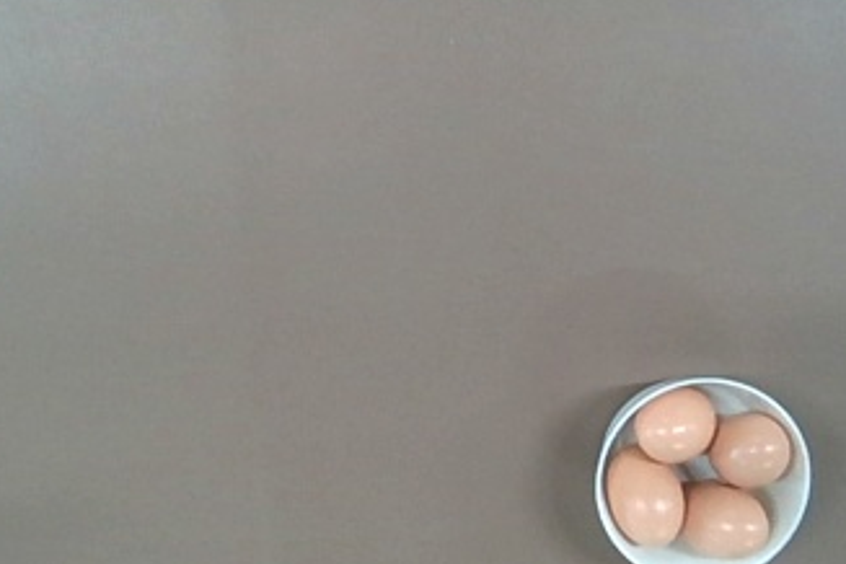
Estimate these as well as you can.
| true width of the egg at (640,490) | 4 centimeters |
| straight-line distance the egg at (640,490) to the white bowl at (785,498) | 8 centimeters |
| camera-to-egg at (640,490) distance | 55 centimeters |
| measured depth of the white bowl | 55 centimeters |
